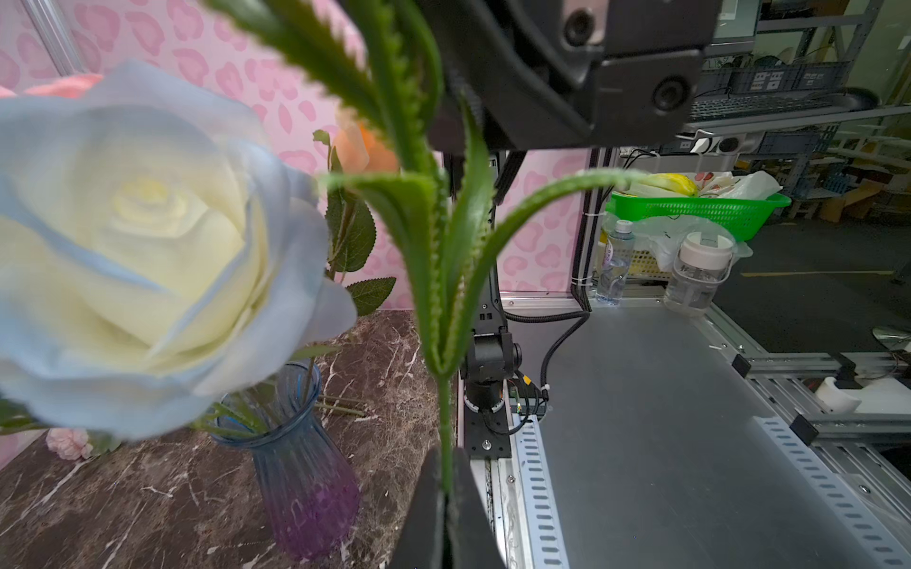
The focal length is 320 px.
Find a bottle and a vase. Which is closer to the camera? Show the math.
Bottle: pixel (618, 250), depth: about 69.3 cm
Vase: pixel (305, 475), depth: about 33.4 cm
Compare the depths: 33.4 < 69.3
Answer: vase
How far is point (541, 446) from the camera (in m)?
0.481
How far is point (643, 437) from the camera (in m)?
0.484
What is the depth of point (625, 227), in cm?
67.8
